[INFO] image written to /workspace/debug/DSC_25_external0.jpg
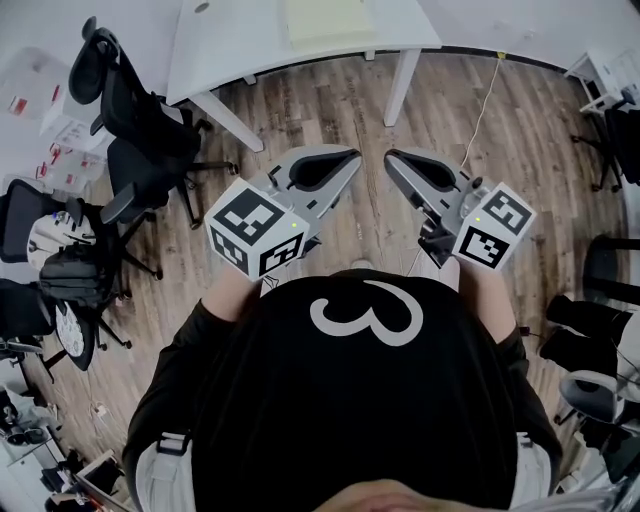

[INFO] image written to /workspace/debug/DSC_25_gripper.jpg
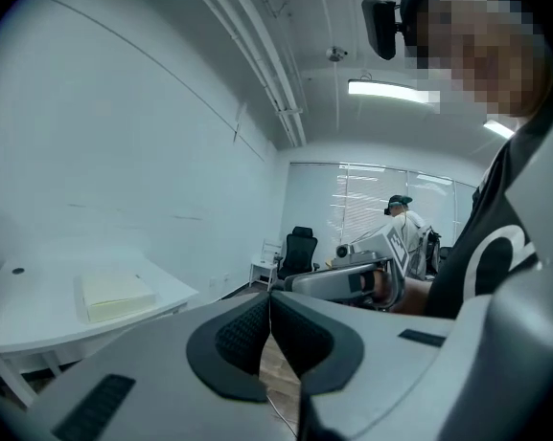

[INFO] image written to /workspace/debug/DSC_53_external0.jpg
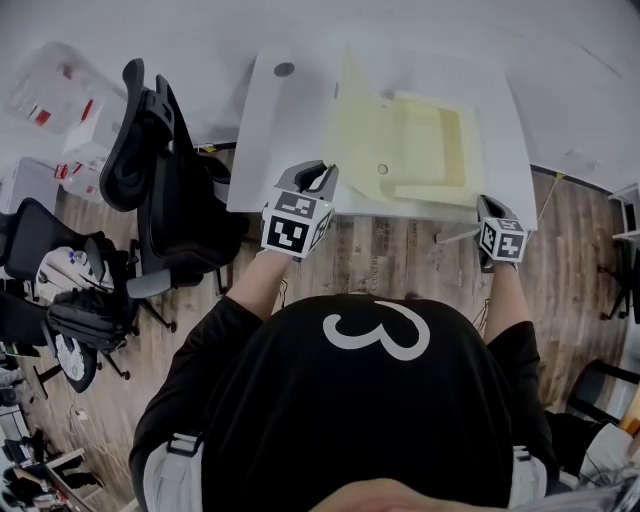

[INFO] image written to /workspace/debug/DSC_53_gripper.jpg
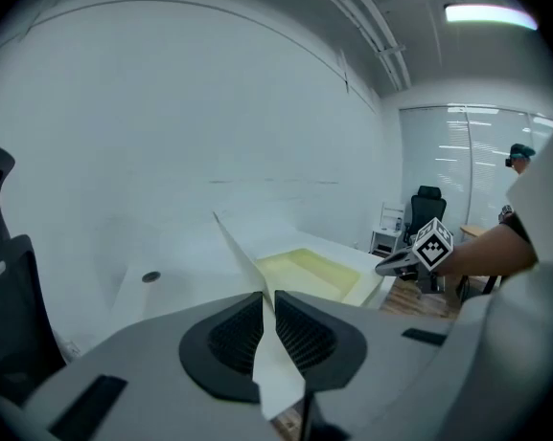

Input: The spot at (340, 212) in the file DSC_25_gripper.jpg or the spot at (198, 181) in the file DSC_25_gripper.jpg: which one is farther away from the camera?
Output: The spot at (340, 212) in the file DSC_25_gripper.jpg is the farther one.
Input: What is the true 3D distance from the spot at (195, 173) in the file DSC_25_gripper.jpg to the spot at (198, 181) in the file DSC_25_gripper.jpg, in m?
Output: Best guess: 0.07 meters.
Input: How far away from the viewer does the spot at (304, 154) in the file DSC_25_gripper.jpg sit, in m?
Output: Roughly 2.59 meters from the viewpoint.
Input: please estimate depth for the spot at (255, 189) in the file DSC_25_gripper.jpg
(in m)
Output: The camera is 2.13 meters from the spot at (255, 189) in the file DSC_25_gripper.jpg.
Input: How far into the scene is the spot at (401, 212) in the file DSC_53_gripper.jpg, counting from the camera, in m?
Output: I'd estimate 1.90 meters.
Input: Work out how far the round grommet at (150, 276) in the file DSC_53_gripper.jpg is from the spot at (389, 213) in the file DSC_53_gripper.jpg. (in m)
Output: About 2.82 meters.
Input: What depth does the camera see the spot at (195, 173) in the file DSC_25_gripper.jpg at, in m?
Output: Around 1.13 meters.
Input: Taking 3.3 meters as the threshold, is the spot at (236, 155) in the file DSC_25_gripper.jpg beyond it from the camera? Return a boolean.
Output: False
